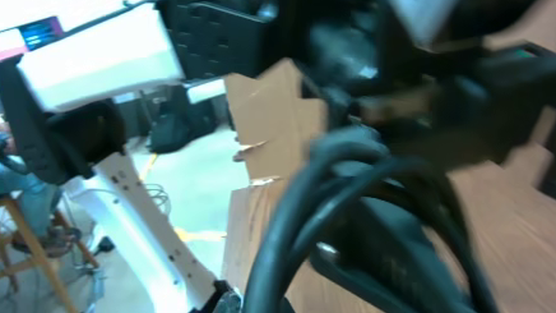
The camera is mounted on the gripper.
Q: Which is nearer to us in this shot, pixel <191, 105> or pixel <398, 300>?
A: pixel <398, 300>
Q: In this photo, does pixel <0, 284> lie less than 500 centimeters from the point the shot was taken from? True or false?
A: True.
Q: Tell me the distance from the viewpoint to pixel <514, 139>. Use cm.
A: 18.6
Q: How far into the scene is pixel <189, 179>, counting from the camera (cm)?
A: 270.3
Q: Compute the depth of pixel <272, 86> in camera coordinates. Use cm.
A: 93.3
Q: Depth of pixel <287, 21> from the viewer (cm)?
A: 23.4
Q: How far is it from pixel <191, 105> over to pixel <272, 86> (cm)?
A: 253.4
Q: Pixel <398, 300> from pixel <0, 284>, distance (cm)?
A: 242.2
